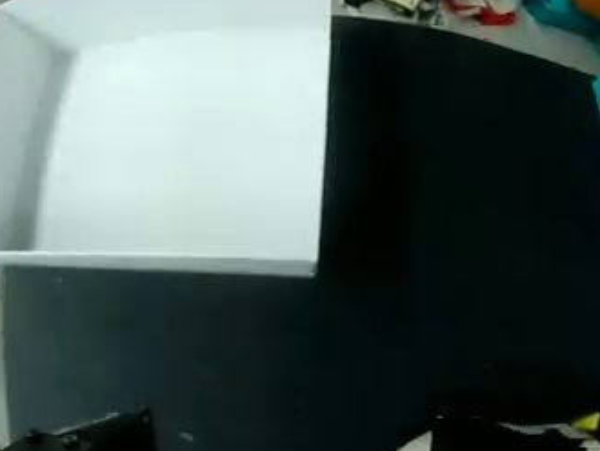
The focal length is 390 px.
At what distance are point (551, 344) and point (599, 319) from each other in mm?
82

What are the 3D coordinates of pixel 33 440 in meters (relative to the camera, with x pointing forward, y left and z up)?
(0.060, 0.059, -0.045)

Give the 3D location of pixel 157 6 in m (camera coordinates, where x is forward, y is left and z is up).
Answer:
(0.363, 0.156, 0.254)

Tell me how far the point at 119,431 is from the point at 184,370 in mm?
297

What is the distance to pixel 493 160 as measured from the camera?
0.382 m

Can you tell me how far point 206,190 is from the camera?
38.0cm

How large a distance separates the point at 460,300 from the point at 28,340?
1.587 ft

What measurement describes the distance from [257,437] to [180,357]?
110mm

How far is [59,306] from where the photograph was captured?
1.183ft

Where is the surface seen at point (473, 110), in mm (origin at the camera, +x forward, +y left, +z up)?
(394, -196, 137)

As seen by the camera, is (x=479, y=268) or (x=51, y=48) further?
(x=51, y=48)

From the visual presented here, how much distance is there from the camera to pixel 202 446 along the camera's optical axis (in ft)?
1.085

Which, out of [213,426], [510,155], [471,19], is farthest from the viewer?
[471,19]

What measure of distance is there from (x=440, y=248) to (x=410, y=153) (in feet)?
0.334

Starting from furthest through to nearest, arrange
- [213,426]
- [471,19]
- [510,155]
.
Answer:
[471,19] → [510,155] → [213,426]

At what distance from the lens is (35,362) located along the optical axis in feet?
1.144

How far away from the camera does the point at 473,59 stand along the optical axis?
409 mm

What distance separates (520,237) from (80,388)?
506mm

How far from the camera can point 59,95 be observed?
0.412 meters

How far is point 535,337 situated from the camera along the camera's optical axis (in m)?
0.344

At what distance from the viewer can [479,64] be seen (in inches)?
16.02

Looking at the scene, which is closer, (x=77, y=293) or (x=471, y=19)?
(x=77, y=293)

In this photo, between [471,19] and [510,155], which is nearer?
[510,155]
